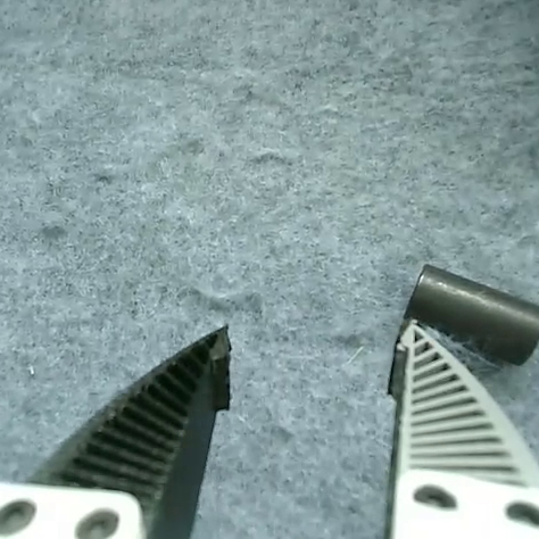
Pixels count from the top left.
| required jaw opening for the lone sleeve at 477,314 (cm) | 1.8 |
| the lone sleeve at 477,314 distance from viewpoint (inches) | 5.6 |
